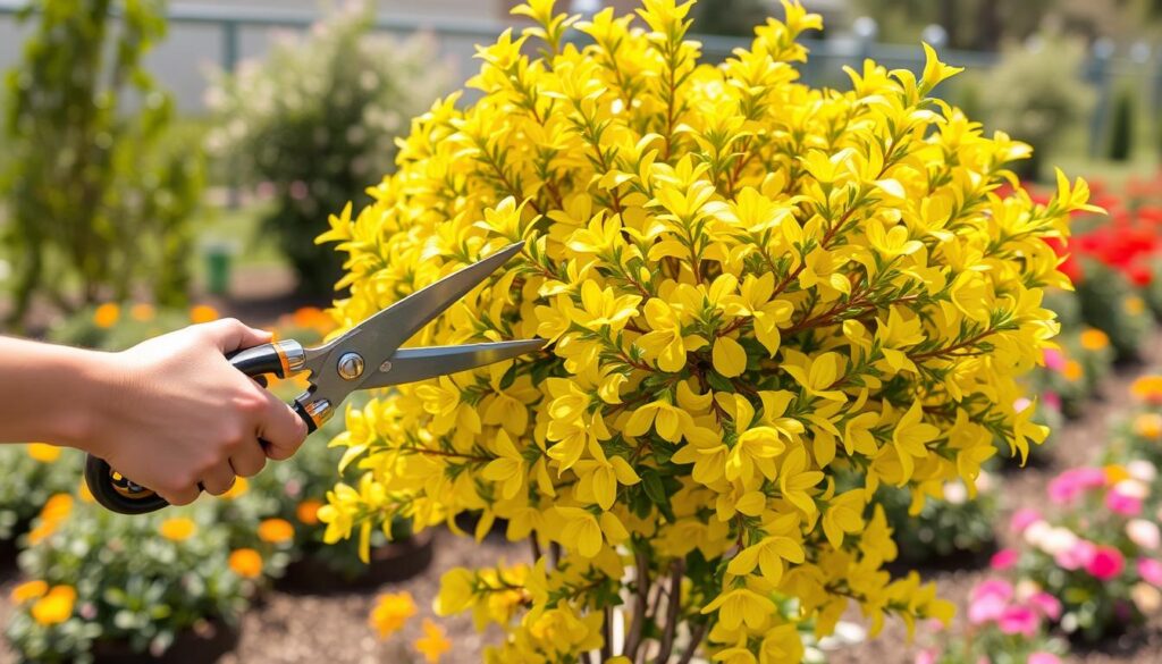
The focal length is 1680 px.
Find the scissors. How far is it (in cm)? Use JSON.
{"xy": [346, 368], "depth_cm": 91.3}
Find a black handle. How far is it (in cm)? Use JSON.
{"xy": [148, 499], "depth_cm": 89.3}
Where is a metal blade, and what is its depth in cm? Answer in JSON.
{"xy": [394, 326], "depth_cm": 92.5}
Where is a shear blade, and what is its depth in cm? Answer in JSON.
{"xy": [445, 360], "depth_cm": 91.5}
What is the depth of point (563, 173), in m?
0.999
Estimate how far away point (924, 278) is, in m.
0.875
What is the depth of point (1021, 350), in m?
0.916
